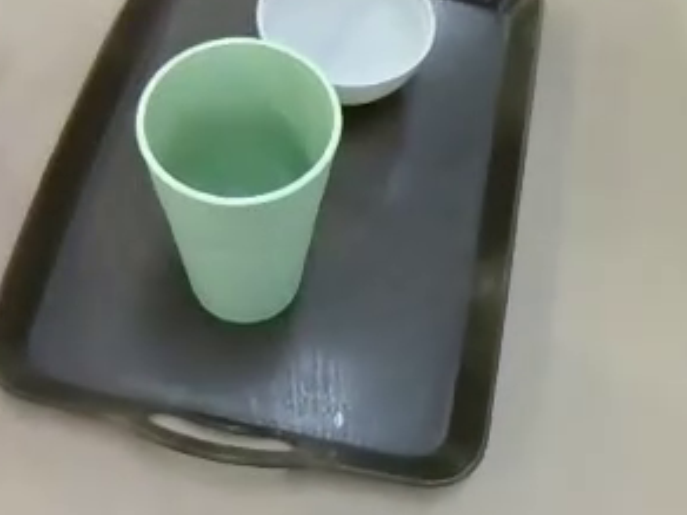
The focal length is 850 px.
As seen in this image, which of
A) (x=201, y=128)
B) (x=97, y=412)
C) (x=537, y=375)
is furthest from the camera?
(x=537, y=375)

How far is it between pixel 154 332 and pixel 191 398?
46 millimetres

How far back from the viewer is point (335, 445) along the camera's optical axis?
1.537 feet

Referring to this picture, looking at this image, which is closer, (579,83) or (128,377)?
(128,377)

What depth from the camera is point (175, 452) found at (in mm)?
462

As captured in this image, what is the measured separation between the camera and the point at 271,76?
1.293ft

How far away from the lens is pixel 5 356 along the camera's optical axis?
459mm

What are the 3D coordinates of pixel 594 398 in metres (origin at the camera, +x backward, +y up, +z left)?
(-0.497, -0.085, -0.152)

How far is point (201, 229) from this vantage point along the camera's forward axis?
0.369m

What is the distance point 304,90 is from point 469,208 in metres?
0.187

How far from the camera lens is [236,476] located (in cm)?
45.9

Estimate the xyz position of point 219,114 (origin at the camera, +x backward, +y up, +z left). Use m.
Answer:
(-0.414, 0.070, 0.061)

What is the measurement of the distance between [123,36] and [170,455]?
28.4 cm

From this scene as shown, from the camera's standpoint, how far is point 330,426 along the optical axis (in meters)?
0.474

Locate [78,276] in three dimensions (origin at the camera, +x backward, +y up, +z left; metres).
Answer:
(-0.500, -0.010, 0.160)

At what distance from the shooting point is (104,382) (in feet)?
1.554

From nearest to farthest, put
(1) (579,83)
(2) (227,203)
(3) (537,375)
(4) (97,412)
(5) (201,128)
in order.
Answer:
(2) (227,203), (5) (201,128), (4) (97,412), (3) (537,375), (1) (579,83)

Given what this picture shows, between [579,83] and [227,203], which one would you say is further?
[579,83]

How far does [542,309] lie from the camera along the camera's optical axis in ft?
1.708

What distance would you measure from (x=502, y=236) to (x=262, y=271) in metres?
0.168

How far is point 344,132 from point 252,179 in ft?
0.382

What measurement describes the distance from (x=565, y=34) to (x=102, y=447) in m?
0.444

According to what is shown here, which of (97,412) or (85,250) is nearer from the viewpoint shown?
(97,412)
